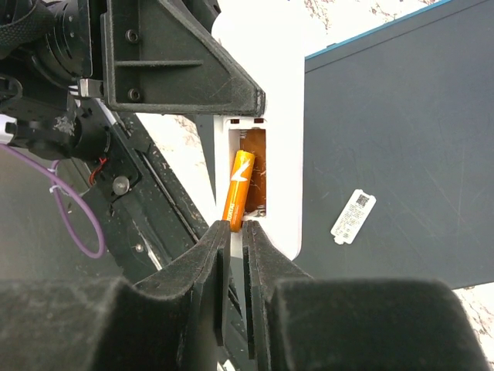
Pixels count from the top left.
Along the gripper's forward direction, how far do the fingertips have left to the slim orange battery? About 1.2 inches along the axis.
